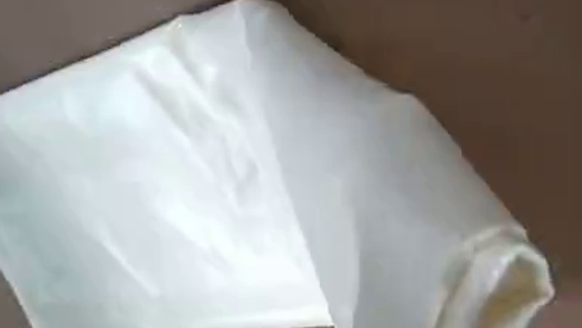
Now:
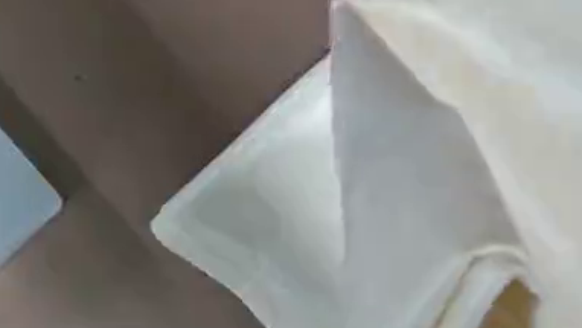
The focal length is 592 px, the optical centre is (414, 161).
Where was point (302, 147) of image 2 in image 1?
[17, 139]
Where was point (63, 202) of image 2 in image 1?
out of view
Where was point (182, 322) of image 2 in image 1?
out of view
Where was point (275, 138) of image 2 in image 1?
out of view
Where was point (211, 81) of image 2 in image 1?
out of view
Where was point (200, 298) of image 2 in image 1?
out of view
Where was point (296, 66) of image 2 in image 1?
[18, 76]
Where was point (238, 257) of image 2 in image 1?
out of view
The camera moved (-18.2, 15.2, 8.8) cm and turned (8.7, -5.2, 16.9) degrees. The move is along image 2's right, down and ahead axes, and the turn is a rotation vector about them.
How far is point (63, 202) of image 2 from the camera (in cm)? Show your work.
Match in image 1: out of view, so can't triangulate
Estimated depth ≈ 50.5 cm
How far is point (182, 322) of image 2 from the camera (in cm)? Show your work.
Match in image 1: out of view, so can't triangulate
Estimated depth ≈ 52.6 cm
